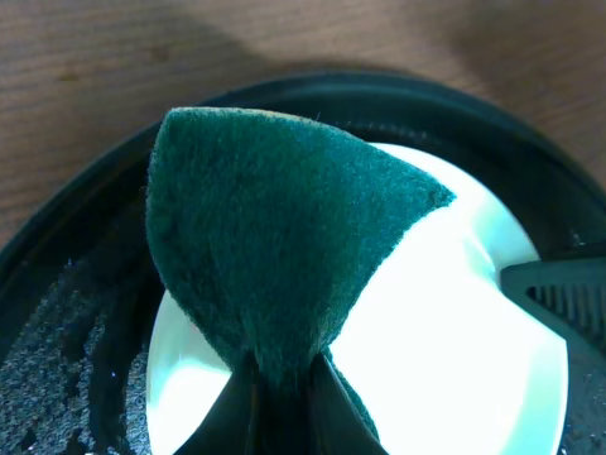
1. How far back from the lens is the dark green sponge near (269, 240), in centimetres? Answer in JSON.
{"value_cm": 8.8}
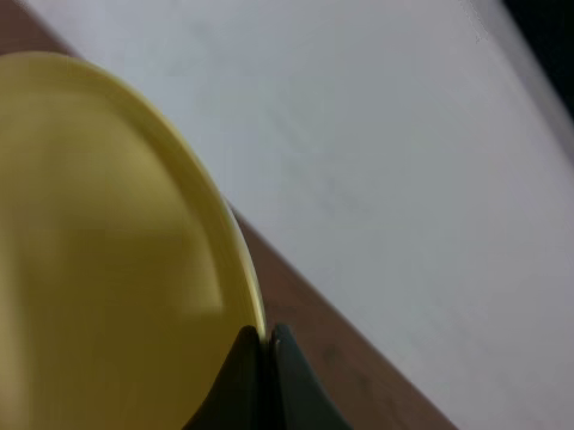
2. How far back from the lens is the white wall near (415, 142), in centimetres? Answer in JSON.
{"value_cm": 44.2}
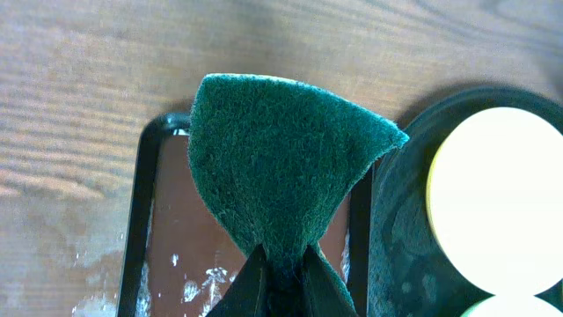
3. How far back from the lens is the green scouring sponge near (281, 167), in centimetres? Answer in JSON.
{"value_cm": 8.9}
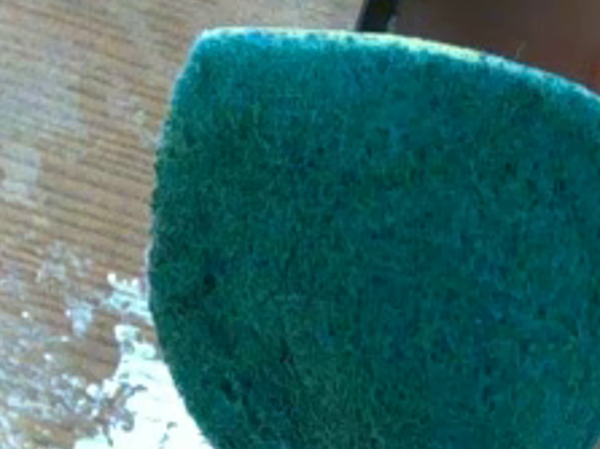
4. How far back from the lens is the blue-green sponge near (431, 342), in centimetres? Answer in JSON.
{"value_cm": 8.6}
